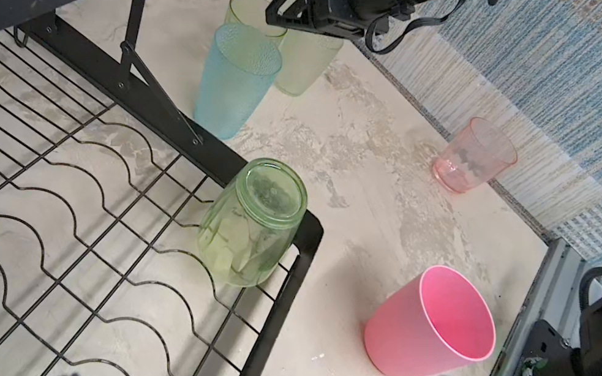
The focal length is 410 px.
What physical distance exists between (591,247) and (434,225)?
12.17 inches

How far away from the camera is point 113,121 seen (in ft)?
1.350

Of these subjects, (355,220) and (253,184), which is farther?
(355,220)

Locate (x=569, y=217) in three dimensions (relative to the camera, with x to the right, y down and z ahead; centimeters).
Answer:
(43.5, 4.3, 73.7)

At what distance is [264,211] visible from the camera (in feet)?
1.074

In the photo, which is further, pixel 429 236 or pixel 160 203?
pixel 429 236

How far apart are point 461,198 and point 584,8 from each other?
298 mm

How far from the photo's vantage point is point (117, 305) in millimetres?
325

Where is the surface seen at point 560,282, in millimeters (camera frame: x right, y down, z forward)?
(385, 130, 679)

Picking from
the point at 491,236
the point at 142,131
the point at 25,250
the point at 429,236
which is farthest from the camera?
the point at 491,236

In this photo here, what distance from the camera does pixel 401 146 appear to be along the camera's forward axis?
2.248 feet

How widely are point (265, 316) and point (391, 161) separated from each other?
343mm

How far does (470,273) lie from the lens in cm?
59.1

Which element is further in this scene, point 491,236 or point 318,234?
point 491,236

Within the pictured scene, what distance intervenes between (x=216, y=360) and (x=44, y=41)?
0.358m

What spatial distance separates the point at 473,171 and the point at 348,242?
25.1cm

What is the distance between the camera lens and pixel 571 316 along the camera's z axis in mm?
642

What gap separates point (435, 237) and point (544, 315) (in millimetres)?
179

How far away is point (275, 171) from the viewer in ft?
1.165

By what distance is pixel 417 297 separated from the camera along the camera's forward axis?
37.9cm

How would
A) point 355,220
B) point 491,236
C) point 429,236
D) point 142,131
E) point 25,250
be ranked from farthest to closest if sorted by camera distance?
point 491,236 > point 429,236 > point 355,220 > point 142,131 > point 25,250

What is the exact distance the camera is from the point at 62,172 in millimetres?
354

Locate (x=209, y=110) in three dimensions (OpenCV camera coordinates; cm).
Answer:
(-10.4, -8.1, 44.7)
